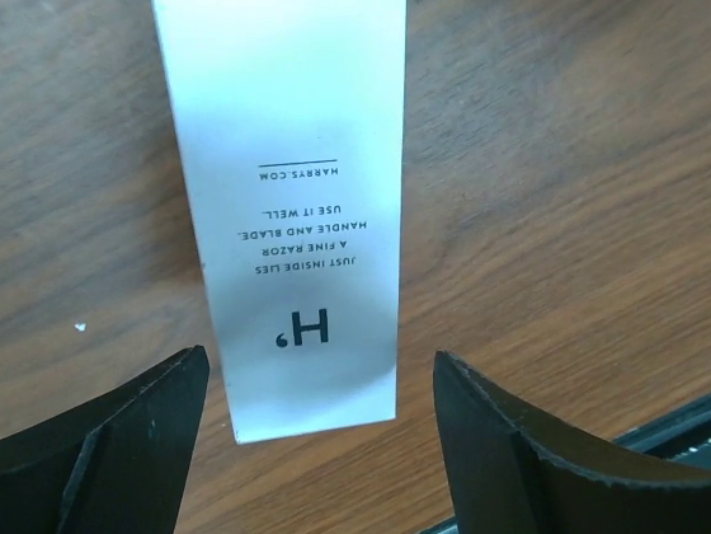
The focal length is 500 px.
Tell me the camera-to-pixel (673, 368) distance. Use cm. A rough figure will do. 25 centimeters
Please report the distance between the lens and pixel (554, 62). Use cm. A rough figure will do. 16 centimeters
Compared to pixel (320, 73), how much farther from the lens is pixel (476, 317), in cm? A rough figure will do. 9 centimeters
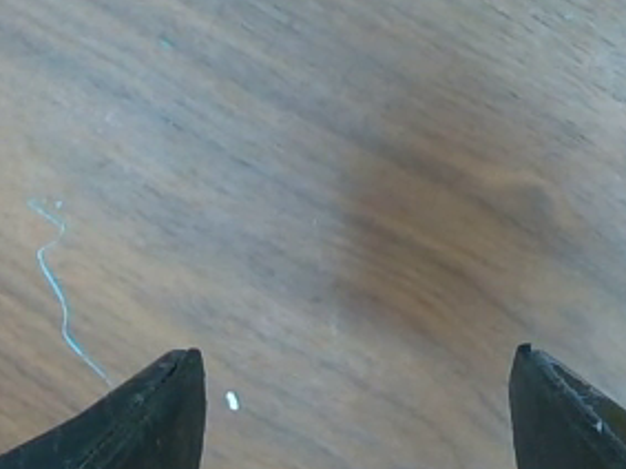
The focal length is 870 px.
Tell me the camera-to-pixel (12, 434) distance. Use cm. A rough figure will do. 26 centimeters
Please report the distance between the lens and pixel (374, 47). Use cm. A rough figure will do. 22 centimeters
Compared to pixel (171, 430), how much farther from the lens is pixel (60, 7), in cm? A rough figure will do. 11 centimeters
